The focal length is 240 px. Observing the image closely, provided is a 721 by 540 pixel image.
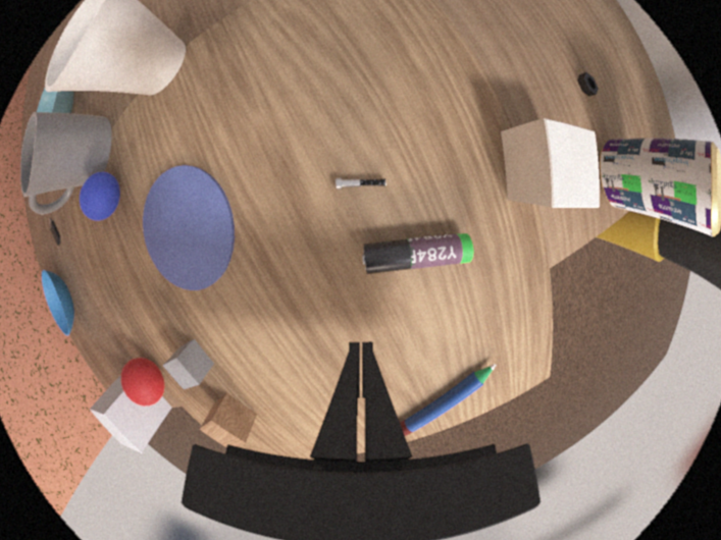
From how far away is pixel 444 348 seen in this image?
0.576ft

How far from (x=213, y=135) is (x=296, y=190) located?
75 millimetres

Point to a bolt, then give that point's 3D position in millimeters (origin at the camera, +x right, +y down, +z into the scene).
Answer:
(358, 182), at (-1, -50, 131)

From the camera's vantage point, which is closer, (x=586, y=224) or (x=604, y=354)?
(x=586, y=224)

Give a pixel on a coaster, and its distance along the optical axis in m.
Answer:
(189, 227), 0.140 m

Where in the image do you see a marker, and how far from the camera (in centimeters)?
(447, 400), 18.1 centimeters

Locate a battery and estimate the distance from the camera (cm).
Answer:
(417, 253), 13.2 cm

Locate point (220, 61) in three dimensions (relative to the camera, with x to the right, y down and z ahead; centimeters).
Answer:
(-9.9, -14.9, 10.4)

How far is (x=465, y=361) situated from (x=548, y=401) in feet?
7.461

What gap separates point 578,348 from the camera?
123.9 centimetres

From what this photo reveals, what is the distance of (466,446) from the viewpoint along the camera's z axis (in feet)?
5.157

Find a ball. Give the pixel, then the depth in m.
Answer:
(102, 197), 0.104 m

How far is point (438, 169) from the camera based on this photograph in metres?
0.133

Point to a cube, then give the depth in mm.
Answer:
(551, 164), 86 mm

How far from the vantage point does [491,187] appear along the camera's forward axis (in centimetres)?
13.5

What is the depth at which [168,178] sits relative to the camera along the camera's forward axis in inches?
5.03

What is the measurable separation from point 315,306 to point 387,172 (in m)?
0.100

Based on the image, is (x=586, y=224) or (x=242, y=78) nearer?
(x=242, y=78)

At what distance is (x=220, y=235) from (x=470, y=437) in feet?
7.291

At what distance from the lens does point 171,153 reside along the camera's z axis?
125 mm

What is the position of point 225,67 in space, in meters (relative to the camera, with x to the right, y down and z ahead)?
(-0.093, -0.141, 0.106)

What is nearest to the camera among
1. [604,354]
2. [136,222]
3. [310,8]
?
[310,8]

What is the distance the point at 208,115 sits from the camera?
11.8 centimetres
